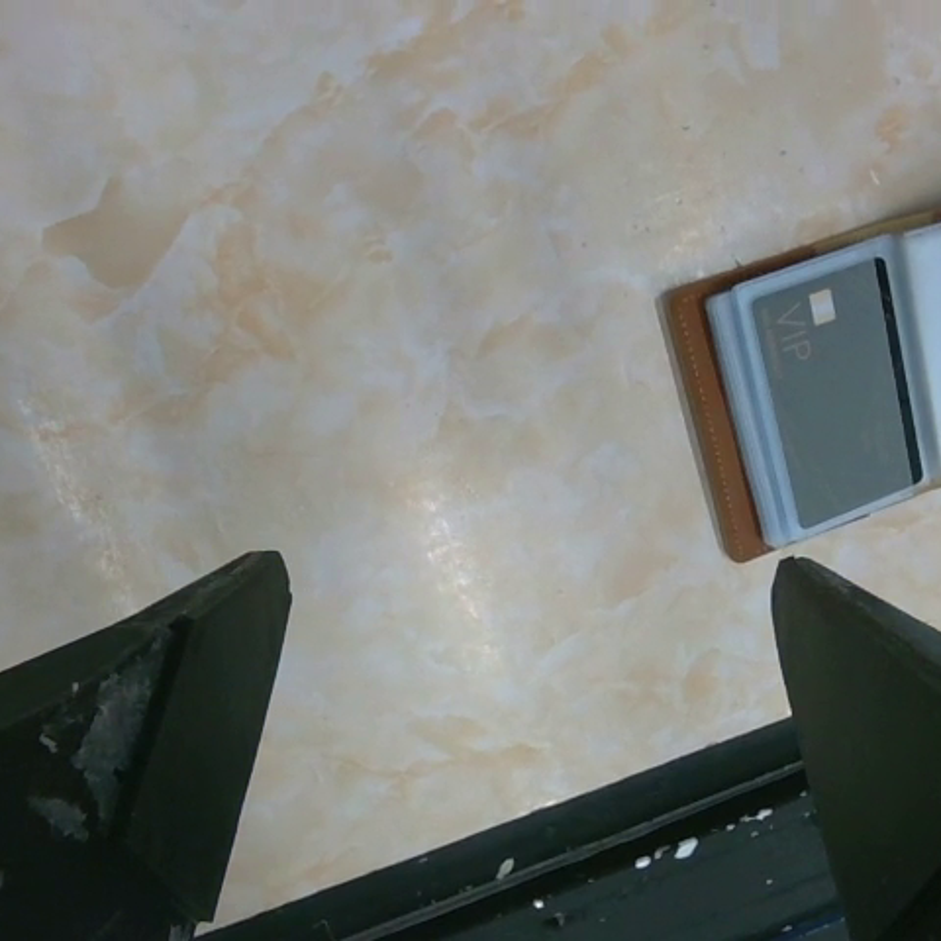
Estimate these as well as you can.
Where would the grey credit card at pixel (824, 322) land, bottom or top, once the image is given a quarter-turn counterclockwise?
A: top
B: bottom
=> A
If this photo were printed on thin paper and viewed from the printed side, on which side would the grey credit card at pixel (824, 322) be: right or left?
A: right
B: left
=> A
